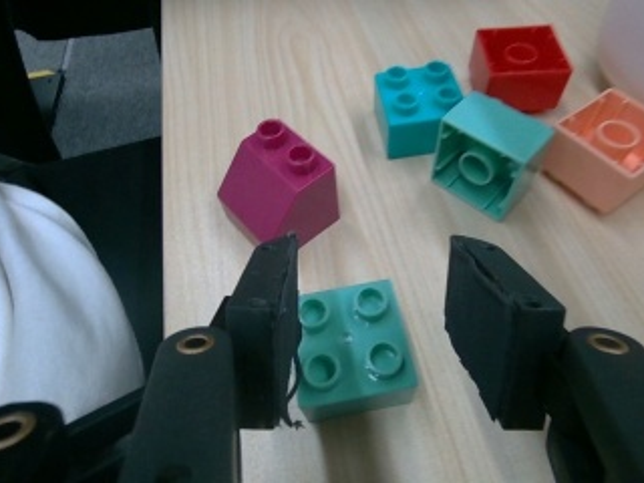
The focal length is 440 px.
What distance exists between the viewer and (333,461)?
11.9 cm

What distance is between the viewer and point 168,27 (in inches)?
9.62

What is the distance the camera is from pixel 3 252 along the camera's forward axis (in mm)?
198

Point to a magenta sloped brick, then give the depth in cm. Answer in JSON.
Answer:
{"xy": [278, 184], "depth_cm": 13.9}

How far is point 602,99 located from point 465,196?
60 mm

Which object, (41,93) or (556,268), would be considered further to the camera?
(41,93)

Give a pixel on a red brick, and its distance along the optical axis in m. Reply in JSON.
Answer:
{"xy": [520, 67], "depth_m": 0.172}

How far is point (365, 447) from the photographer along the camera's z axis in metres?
0.120

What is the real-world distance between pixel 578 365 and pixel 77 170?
29.8 cm

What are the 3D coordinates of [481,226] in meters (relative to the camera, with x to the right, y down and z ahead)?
(0.058, -0.005, 0.156)

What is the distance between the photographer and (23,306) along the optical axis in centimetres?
17.8

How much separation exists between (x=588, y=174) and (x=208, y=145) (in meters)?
0.148

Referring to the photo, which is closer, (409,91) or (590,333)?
(590,333)

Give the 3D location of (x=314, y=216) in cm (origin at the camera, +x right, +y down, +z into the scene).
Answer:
(-0.2, -0.9, 15.1)

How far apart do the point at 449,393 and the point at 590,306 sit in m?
0.055

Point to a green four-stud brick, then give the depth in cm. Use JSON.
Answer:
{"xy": [353, 349], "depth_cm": 11.6}

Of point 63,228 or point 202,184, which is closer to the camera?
point 202,184

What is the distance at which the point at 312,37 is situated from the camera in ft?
0.749

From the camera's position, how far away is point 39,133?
1.103 feet

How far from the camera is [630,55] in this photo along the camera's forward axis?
16.3cm
